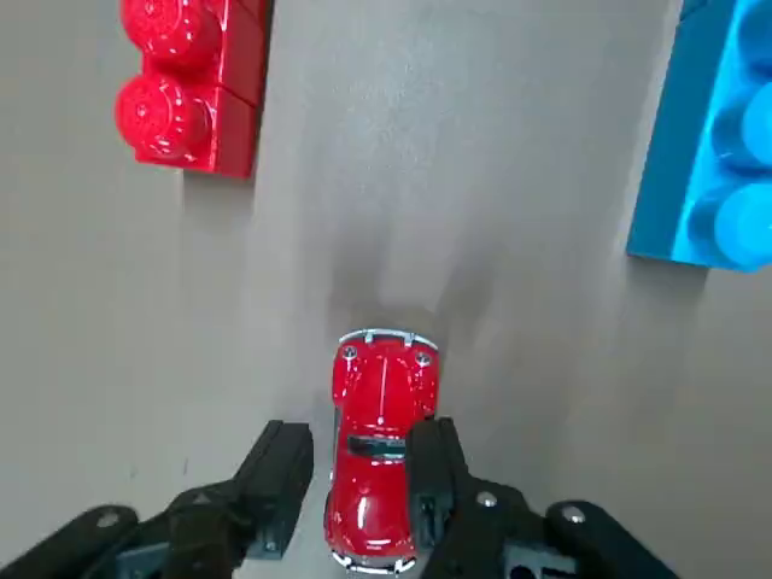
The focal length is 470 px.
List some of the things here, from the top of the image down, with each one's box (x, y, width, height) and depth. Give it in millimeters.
blue toy block: [627, 0, 145, 273]; 157 mm
red toy block: [116, 0, 154, 176]; 161 mm
red toy car: [324, 329, 115, 245]; 178 mm

